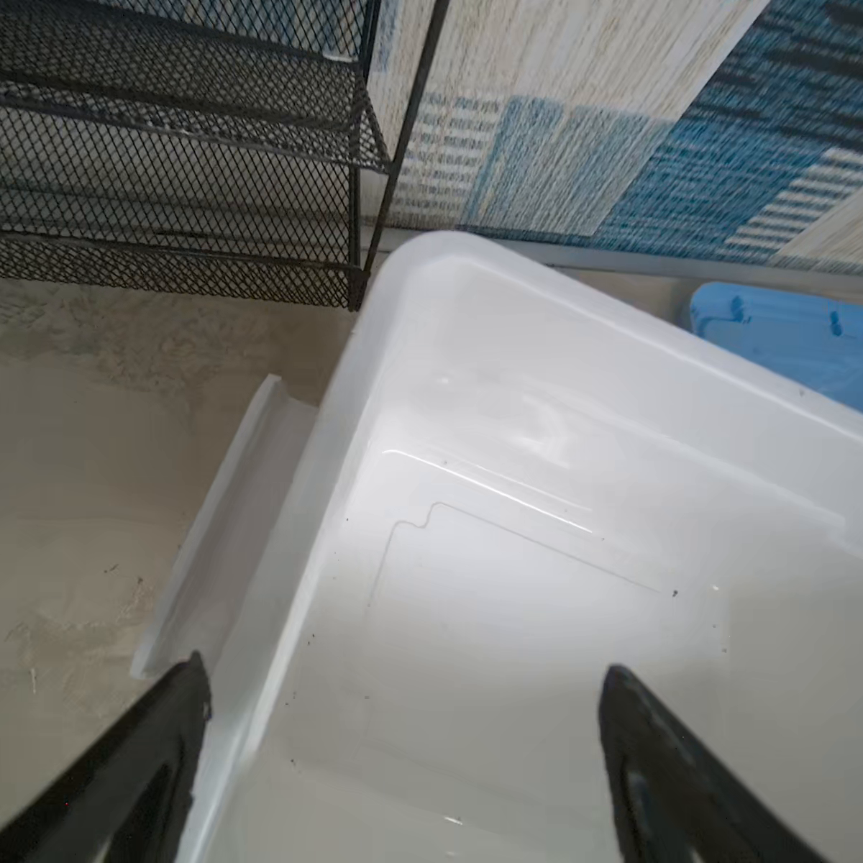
How far ahead of the fingertips, along the gripper's axis, is the rack at x=88, y=142? A rough figure will do.
Answer:
292 millimeters
Sideways distance, fingertips to the rack at x=88, y=142? A rough figure will do.
Answer:
197 millimeters left
Give me the side offset to the white bin at x=572, y=495, measured from the fingertips. A rough figure will do.
Answer:
115 millimeters right
Forward gap along the gripper's pointing direction between gripper tips and the white bin at x=572, y=495? A rough figure will do.
Answer:
202 millimeters
